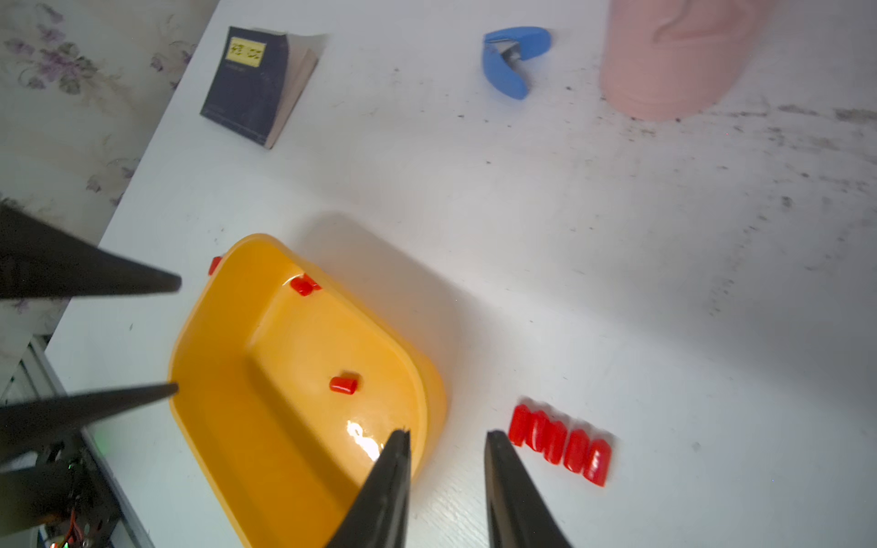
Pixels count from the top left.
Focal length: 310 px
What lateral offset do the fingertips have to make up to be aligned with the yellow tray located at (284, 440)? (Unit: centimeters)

14 cm to the left

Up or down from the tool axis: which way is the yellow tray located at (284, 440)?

down

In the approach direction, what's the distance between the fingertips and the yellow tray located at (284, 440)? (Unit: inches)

roughly 5 in

